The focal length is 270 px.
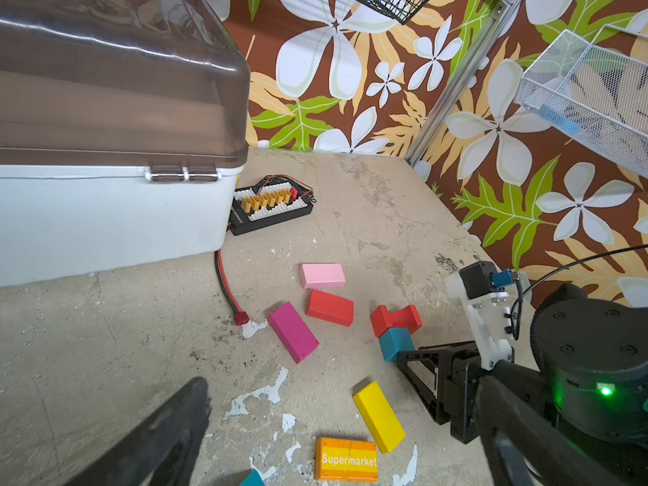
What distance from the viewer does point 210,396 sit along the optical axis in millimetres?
262

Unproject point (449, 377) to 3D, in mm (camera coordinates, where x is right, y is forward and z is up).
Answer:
(119, 251, -119)

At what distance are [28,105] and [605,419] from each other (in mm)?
377

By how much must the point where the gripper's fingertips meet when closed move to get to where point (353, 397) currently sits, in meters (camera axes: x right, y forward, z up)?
(0.028, 0.204, -0.108)

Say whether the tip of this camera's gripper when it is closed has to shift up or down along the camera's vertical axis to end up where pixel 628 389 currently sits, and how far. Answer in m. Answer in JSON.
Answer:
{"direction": "down", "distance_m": 0.024}

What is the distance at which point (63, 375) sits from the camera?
239 mm

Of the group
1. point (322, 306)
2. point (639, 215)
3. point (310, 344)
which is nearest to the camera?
point (310, 344)

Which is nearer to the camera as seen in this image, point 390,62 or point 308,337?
point 308,337

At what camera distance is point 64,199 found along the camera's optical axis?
8.56 inches

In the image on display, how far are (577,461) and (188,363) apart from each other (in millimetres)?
292

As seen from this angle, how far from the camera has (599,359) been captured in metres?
0.145

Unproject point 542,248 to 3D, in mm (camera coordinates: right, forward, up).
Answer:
(486, 571, -12)

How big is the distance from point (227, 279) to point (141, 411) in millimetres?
140

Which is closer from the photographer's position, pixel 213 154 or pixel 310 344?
pixel 213 154

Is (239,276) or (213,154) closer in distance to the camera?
(213,154)

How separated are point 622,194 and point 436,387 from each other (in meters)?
0.506

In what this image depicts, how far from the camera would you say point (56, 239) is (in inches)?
9.50

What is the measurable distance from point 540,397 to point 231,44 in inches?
13.96

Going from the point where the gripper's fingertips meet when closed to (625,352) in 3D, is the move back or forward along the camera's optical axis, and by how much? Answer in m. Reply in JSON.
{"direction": "forward", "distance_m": 0.046}

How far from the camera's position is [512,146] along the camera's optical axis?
0.595 metres

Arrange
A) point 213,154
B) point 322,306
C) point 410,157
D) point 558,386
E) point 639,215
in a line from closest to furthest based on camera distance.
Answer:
1. point 558,386
2. point 213,154
3. point 322,306
4. point 639,215
5. point 410,157

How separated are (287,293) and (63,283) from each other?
8.62 inches

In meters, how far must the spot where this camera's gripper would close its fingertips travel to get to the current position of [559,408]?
0.173

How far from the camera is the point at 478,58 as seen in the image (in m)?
0.620

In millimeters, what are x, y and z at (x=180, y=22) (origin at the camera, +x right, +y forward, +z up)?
(-105, 207, 152)

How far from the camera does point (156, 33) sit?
18.4cm

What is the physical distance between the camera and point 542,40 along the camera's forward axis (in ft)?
1.722
